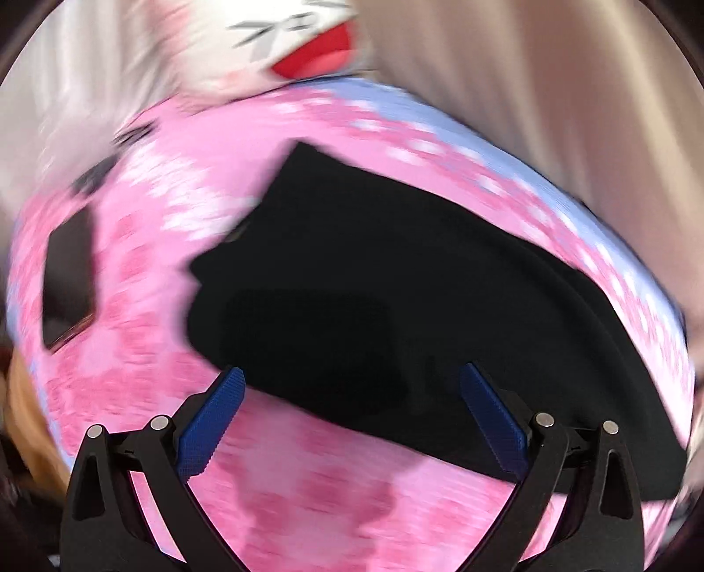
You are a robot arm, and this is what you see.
(1) How far is the pink bedspread @ column 198, row 185 from me, looking through this camera?
Solution: approximately 22.5 cm
(2) Locate the black pants and estimate the distance from the camera (cm).
Solution: column 396, row 286, 19.1 cm
(3) Report the depth value at pixel column 447, row 293.
Solution: approximately 19.5 cm
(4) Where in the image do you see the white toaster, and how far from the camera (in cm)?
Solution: not in frame
